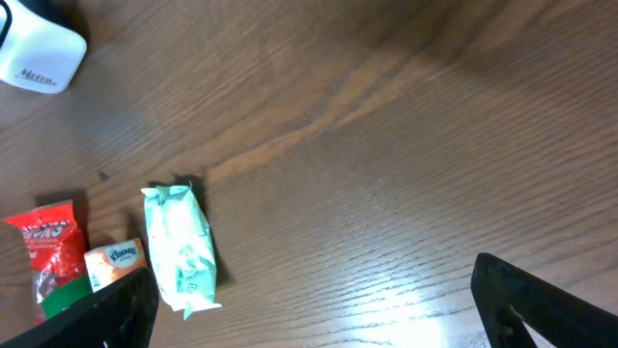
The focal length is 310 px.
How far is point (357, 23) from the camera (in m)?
0.24
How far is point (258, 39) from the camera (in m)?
0.28
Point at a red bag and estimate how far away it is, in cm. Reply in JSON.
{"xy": [52, 233], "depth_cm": 36.2}
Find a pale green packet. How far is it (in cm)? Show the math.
Location: (181, 251)
Endpoints: (170, 187), (191, 313)
Apparent size = √((191 − 170)² + (313 − 187)²) = 128 px
Real size ≈ 12.4 cm
Depth = focal length × real size ÷ apparent size = 310 × 12.4 ÷ 128 = 30.0 cm
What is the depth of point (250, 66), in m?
0.28
